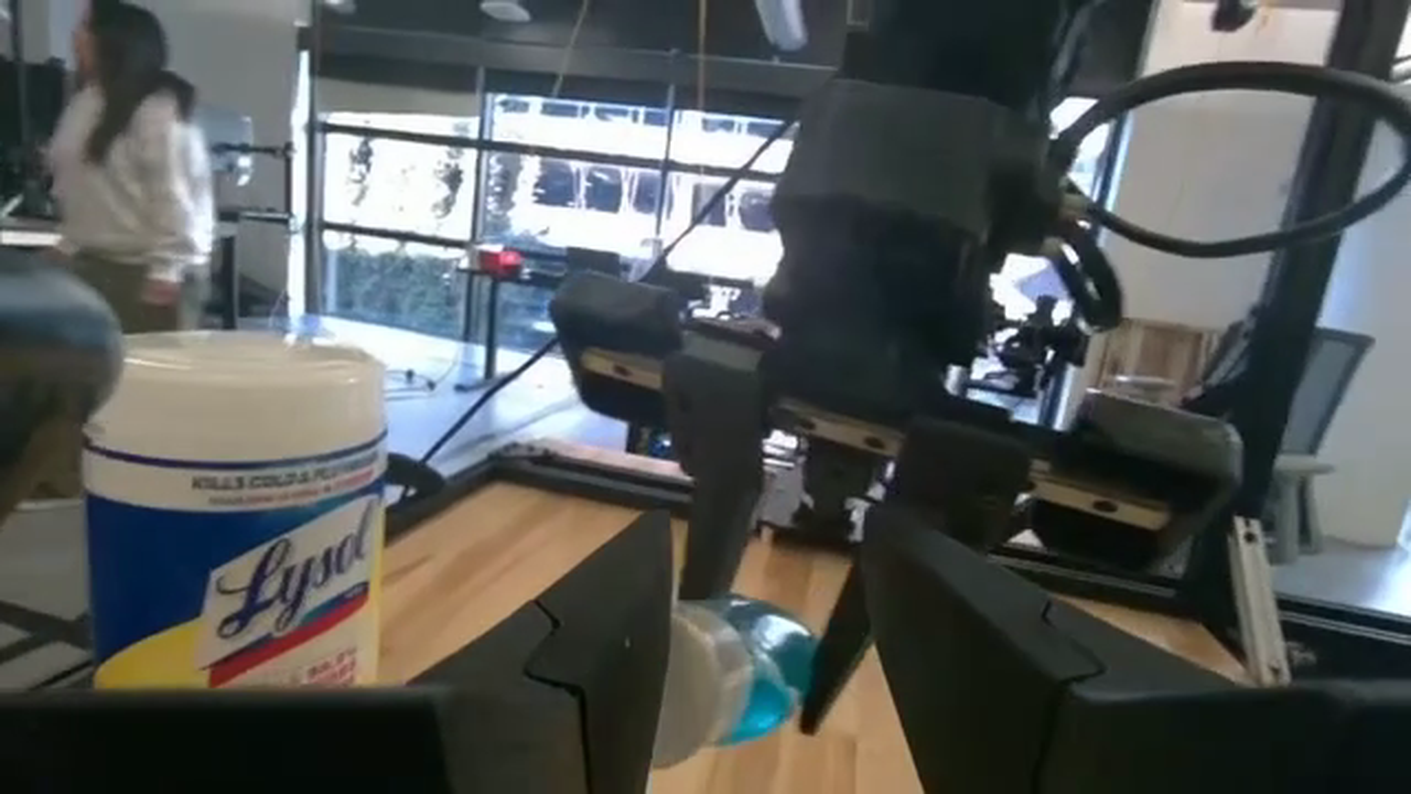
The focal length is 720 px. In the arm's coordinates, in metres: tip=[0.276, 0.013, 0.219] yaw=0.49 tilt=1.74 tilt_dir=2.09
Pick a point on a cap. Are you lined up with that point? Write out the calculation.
Cap: at (688, 676)
Spot straight below the gripper: (747, 690)
Error right in the image ≈ -0.011 m
Error up in the image ≈ -0.010 m
Image right, in the arm's axes = (cos(yaw), sin(yaw)) = (cos(0.49), sin(0.49)) = (0.882, 0.471)
Image up, in the arm's axes = (-sin(yaw), cos(yaw)) = (-0.471, 0.882)
Move = error right * image right + error up * image up = -0.011 * (0.882, 0.471) + (-0.010) * (-0.471, 0.882) = (-0.005, -0.014) m
New position = tip + move = (0.276, 0.013) + (-0.005, -0.014) = (0.271, -0.001) m
Length of the move = sqrt((-0.005)^2 + (-0.014)^2) = 0.015 m
Lined up (within 0.02 m)? 0.015 < 0.02, so yes
